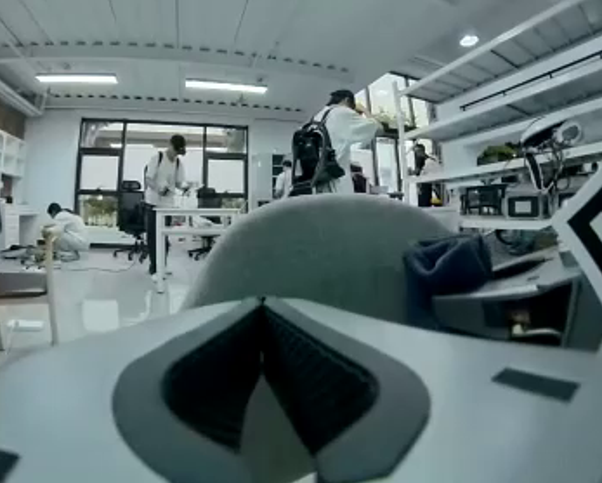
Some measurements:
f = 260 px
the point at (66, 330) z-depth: 1422 mm.
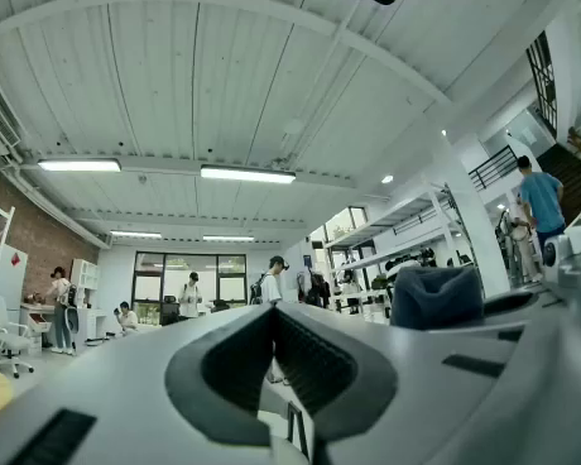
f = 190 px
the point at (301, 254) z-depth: 6704 mm.
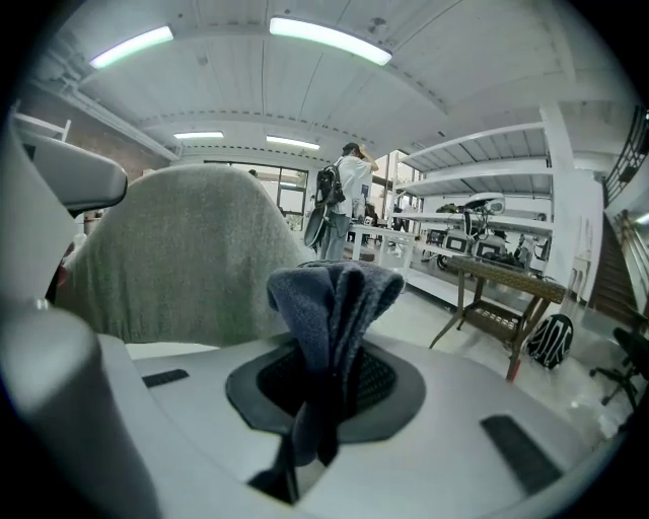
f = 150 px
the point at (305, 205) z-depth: 5033 mm.
